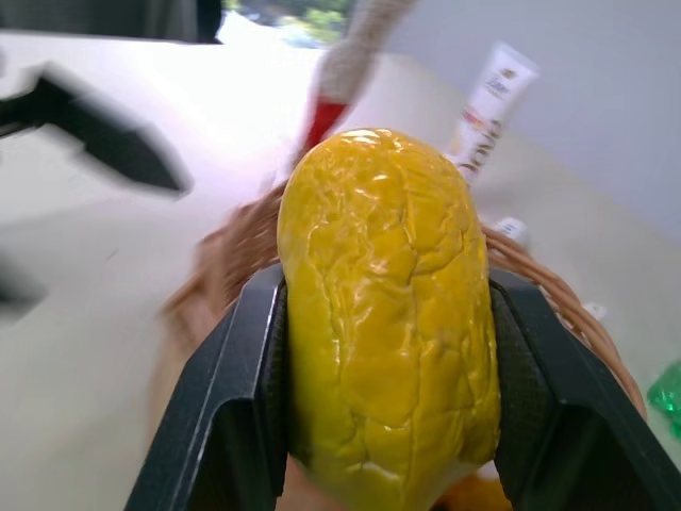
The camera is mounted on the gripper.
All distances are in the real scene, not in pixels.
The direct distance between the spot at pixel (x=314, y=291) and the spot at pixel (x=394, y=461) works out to 29 millimetres.
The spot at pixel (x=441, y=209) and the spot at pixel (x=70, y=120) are 172 millimetres apart.
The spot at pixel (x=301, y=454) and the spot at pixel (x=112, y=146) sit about 163 millimetres from each other.
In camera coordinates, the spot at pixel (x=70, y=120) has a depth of 175 millimetres.
